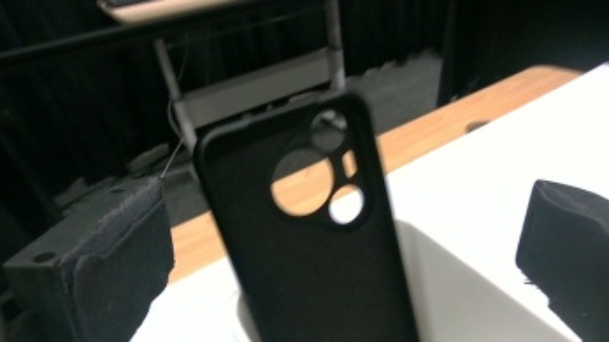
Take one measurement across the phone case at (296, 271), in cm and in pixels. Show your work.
Actual size ≈ 7.6 cm
Edges: (242, 289), (396, 240)
Size in pixels = √((396 − 242)² + (289 − 240)²) = 162 px
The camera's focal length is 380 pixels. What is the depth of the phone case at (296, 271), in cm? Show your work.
Depth = focal length × actual size / size in pixels = 380 × 7.6 / 162 = 17.8 cm
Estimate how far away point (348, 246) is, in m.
0.177
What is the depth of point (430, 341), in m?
0.207
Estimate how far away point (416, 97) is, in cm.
212.6
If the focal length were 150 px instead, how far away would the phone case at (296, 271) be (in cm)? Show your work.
Depth = focal length × actual size / size in pixels = 150 × 7.6 / 162 = 7.0 cm
